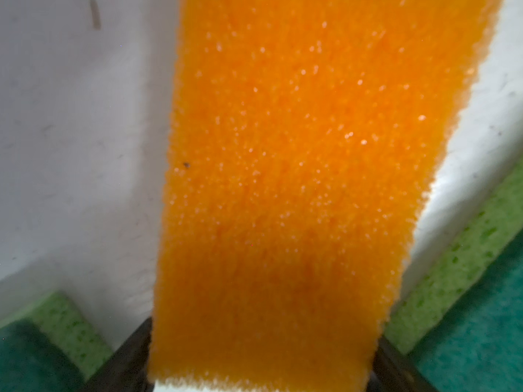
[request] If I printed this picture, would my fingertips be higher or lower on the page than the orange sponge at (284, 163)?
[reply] Lower.
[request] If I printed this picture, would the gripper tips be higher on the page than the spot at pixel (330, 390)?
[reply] Yes.
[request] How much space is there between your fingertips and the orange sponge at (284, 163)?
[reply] 6.6 cm.
